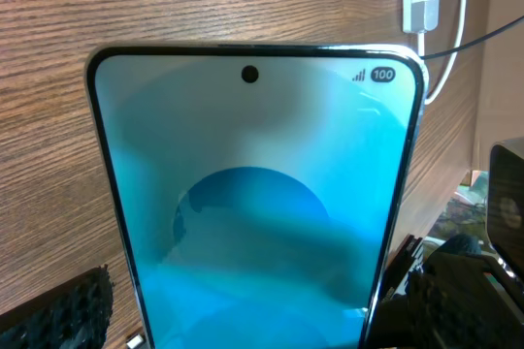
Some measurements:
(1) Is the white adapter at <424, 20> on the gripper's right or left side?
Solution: right
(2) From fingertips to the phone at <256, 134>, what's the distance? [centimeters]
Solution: approximately 5.0 cm
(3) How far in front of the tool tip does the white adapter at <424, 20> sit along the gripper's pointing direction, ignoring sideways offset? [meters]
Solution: approximately 0.315 m
